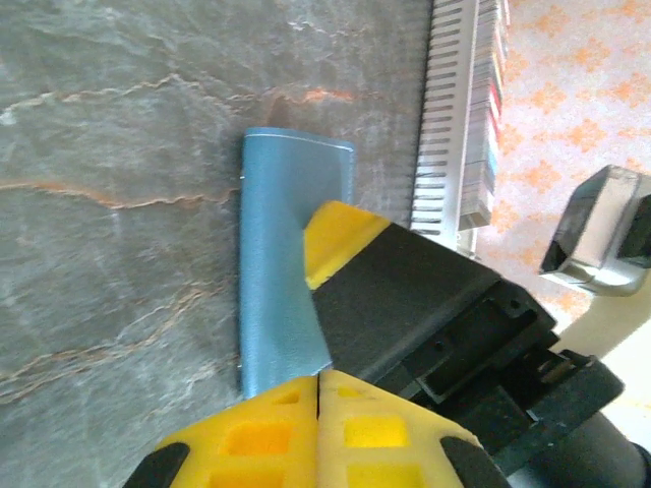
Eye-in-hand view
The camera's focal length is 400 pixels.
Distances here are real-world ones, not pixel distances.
the point at (334, 100) distance from the point at (165, 89) = 11 centimeters
estimated depth of the point at (468, 443) = 6 centimeters
farther from camera (the point at (388, 302) vs the point at (265, 365)) = The point at (265, 365)
the point at (420, 23) range from camera = 33 centimeters
the point at (334, 100)/the point at (165, 89) farther from lens = The point at (334, 100)
